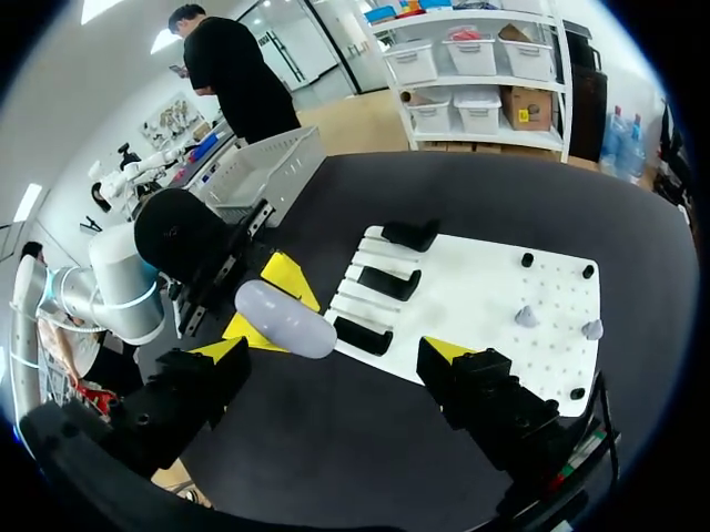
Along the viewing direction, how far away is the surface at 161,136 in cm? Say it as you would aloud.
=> two hundred seventy-one centimetres
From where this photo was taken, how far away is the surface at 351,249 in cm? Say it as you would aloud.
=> thirty centimetres
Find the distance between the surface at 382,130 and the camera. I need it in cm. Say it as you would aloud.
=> one hundred ninety-seven centimetres
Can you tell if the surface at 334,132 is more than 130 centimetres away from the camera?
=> yes
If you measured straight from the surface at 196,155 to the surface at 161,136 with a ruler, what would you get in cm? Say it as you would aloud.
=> two hundred fifty-one centimetres
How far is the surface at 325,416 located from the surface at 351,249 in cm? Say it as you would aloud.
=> twenty centimetres
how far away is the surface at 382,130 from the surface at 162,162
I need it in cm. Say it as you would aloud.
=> one hundred eighty-eight centimetres
